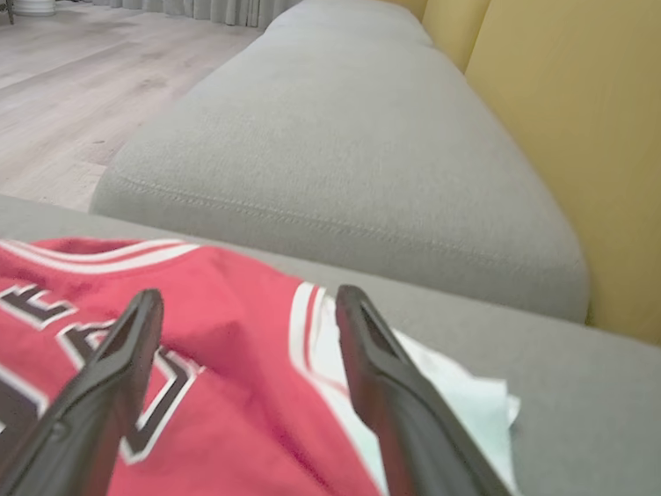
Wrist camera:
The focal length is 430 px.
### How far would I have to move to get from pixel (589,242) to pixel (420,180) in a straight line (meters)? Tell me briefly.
It's about 0.212 meters.

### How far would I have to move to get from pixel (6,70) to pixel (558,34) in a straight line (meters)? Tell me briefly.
It's about 1.942 meters.

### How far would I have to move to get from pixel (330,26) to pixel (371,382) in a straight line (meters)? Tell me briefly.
It's about 1.372 meters.

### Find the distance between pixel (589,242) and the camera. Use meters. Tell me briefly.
Approximately 0.554 meters.

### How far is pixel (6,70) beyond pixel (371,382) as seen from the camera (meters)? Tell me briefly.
1.529 meters behind.

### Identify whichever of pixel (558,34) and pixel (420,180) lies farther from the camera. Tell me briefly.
The farther one is pixel (558,34).

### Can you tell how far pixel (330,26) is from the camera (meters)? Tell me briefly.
That's 1.289 meters.

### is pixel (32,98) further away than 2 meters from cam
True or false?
false

